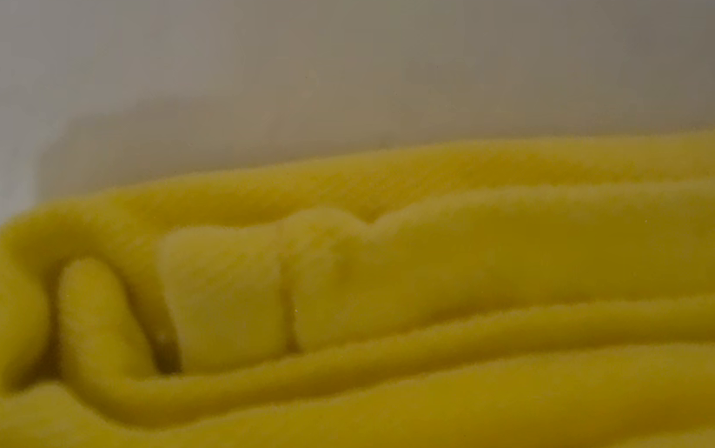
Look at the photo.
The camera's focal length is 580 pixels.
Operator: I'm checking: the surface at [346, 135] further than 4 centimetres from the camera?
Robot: yes
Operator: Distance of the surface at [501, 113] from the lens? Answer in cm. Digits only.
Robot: 8
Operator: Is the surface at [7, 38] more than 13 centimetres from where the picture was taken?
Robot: no
